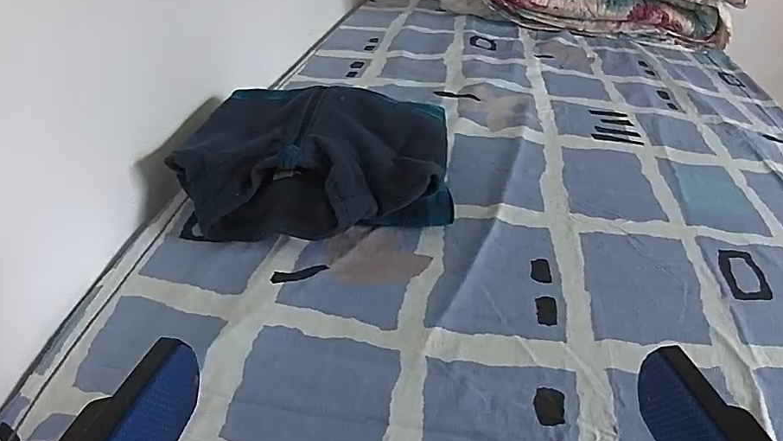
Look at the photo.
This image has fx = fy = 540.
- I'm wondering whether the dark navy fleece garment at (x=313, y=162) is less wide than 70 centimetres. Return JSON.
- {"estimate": true}
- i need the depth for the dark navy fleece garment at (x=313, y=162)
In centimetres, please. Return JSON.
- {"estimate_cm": 54.2}
